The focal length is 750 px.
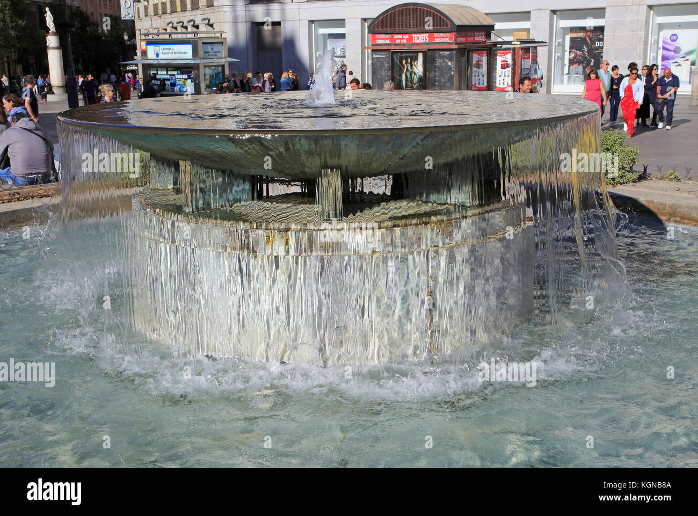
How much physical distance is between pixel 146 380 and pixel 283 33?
28913mm

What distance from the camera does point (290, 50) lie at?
3148cm

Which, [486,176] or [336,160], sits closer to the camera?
[336,160]

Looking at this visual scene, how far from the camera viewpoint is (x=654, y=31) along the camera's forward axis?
947 inches

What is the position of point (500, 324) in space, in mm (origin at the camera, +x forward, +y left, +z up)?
(5027, -1019, -447)

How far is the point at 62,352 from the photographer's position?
16.4 feet

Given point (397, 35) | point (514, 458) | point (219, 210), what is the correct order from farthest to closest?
point (397, 35), point (219, 210), point (514, 458)

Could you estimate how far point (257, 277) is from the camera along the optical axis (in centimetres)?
467

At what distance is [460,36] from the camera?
50.4 ft

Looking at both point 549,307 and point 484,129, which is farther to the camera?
point 549,307

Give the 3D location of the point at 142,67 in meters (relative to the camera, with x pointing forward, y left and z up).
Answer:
(23.03, 6.36, 5.85)

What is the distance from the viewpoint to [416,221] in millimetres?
4699

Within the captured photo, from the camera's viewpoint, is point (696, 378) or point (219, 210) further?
point (219, 210)

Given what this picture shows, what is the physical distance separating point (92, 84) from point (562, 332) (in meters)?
23.2

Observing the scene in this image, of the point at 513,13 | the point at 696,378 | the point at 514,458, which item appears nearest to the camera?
the point at 514,458

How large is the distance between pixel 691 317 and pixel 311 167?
116 inches

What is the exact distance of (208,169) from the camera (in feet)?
17.4

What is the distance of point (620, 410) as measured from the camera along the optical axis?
4094 mm

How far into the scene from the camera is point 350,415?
409 cm

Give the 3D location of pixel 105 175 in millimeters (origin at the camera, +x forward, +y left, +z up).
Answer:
(5746, 1870, 631)

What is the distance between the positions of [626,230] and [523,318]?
305 cm

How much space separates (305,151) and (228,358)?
144cm

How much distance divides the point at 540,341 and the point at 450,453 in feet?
5.10
